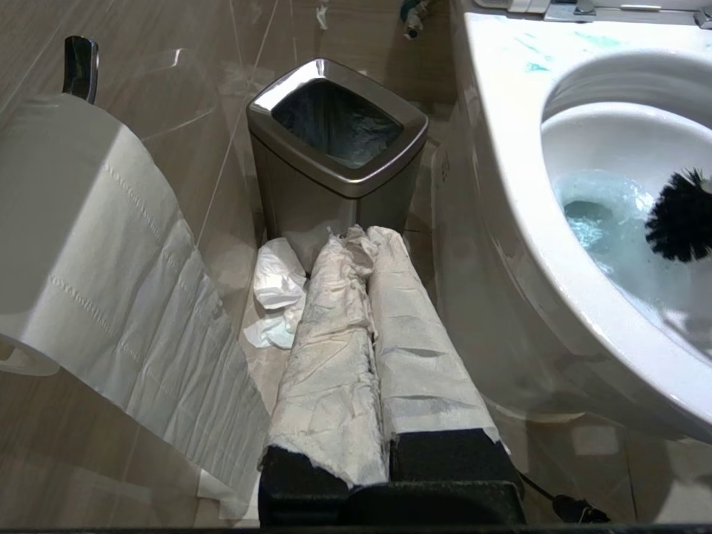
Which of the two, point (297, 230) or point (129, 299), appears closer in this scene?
point (129, 299)

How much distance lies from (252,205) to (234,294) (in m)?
0.161

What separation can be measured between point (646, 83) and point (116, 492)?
74.2cm

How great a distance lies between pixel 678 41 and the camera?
588 millimetres

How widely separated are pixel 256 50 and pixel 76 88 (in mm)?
618

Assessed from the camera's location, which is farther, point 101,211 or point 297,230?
point 297,230

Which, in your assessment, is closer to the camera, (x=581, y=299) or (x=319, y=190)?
(x=581, y=299)

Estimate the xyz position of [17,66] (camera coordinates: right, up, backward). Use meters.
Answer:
(-0.196, 0.116, -0.262)

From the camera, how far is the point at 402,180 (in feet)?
2.242

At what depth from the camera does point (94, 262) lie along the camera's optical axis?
0.199 metres

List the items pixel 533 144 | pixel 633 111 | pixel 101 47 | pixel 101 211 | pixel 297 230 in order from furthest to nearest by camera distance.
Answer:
pixel 297 230
pixel 633 111
pixel 533 144
pixel 101 47
pixel 101 211

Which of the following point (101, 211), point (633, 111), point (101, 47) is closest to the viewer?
point (101, 211)

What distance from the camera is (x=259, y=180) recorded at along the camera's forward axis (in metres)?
0.763

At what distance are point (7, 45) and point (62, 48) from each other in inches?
1.84

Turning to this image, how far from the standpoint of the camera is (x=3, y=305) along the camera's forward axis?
16.4 cm

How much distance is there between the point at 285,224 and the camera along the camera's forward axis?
817 millimetres

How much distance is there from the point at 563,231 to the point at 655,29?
1.107 feet

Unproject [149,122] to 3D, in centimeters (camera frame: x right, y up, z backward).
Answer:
(-18.8, 13.2, -42.4)

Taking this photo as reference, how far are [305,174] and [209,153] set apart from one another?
0.135m

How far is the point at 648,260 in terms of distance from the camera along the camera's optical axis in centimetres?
62.9

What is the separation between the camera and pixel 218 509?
0.668 m

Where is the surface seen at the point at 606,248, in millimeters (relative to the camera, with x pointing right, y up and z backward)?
(333, 24, -671)

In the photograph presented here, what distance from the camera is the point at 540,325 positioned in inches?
17.51
